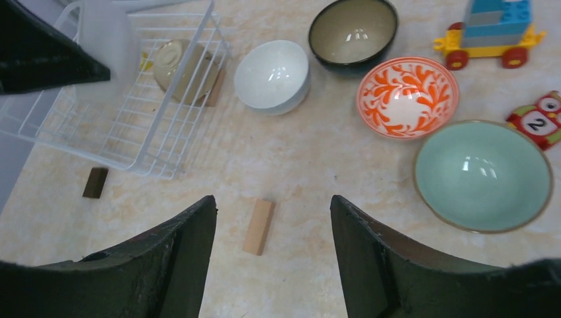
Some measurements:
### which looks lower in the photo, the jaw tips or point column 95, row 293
point column 95, row 293

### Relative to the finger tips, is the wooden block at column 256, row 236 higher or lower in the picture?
lower

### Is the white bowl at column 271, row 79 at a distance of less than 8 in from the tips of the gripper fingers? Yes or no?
no

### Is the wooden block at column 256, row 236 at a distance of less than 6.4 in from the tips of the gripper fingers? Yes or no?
no

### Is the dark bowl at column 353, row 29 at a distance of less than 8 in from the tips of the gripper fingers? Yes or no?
no

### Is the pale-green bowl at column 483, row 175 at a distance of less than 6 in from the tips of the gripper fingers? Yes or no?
no

